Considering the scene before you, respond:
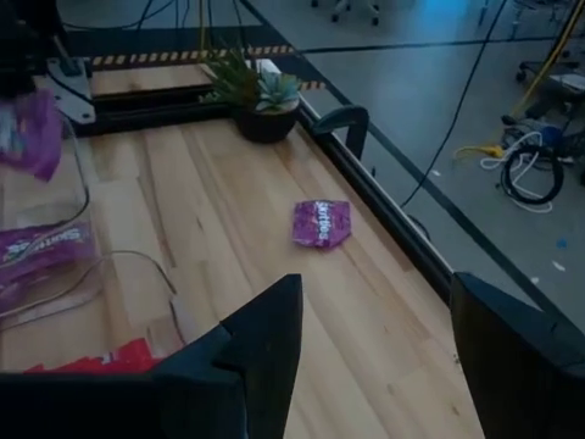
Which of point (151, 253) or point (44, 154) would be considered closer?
point (44, 154)

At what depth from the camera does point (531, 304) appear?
1478 mm

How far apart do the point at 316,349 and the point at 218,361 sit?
314 millimetres

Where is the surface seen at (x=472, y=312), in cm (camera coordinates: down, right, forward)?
(2.1, 4.0, 8.5)

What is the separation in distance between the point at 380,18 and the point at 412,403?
13.631ft

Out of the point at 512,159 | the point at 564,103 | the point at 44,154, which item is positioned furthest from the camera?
the point at 564,103

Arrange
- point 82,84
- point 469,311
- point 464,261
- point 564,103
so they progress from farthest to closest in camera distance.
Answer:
point 564,103, point 464,261, point 82,84, point 469,311

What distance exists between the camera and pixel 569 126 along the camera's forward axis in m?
2.59

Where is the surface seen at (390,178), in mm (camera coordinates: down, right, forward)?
(-207, 499, 1992)

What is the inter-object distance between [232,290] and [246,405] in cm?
34.1

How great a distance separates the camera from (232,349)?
0.218ft

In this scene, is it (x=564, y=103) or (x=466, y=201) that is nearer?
(x=466, y=201)

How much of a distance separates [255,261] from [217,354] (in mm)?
363

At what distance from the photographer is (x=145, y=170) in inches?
20.31

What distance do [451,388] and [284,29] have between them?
344.9 cm

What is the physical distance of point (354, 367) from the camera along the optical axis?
350mm

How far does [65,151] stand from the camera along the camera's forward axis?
20.74 inches

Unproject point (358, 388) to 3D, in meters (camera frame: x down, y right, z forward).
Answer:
(0.145, 0.057, 0.336)

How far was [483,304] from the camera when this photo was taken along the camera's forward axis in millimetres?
81

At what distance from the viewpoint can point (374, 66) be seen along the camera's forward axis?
118.27 inches

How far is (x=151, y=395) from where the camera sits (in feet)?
0.12

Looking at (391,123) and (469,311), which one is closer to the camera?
(469,311)

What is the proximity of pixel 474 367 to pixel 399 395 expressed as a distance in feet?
0.92
